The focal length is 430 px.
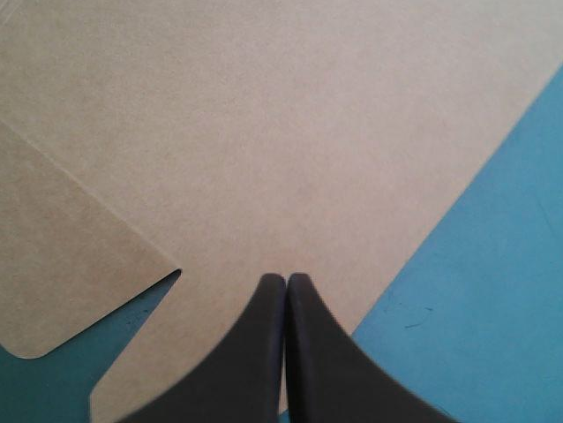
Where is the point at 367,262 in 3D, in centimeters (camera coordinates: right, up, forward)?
(5.4, -3.2, 27.4)

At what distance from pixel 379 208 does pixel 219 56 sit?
14.6cm

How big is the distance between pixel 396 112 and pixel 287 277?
133 millimetres

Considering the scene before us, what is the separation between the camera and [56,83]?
276 millimetres

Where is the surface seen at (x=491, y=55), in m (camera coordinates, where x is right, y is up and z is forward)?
(0.150, 0.111, 0.309)

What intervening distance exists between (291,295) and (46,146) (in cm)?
22.8

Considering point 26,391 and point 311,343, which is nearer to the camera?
point 311,343

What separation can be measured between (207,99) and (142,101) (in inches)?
1.63

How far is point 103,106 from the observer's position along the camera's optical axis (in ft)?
0.91

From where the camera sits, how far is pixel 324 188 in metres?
0.28

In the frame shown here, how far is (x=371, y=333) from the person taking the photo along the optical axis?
0.27m

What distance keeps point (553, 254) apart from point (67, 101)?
32.9cm

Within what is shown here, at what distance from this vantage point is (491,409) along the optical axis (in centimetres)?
26.8

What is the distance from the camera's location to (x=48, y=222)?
0.26 metres

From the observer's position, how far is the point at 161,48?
286mm

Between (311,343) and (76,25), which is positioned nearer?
(311,343)

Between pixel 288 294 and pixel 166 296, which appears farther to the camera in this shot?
pixel 166 296

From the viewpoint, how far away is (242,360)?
7.8 cm

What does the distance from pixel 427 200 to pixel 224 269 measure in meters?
0.14

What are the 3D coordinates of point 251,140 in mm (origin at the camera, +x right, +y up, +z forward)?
(-19, 46, 280)

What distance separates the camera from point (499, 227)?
11.45 inches
